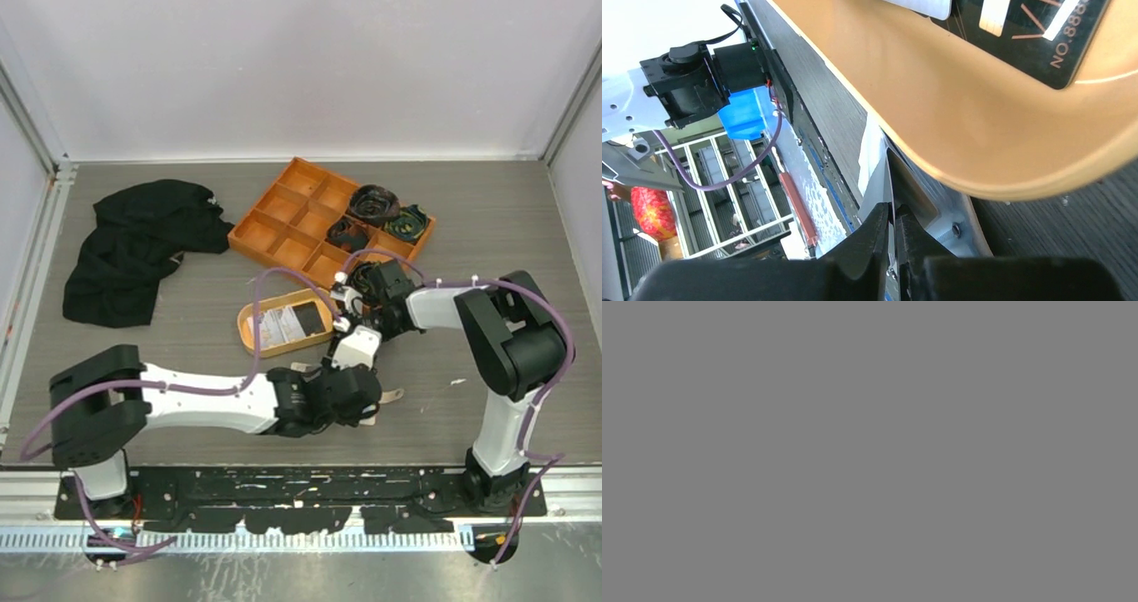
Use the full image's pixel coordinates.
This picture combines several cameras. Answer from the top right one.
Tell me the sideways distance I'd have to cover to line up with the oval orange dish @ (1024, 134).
right by 0.030 meters

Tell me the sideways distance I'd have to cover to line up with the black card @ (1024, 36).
right by 0.034 meters

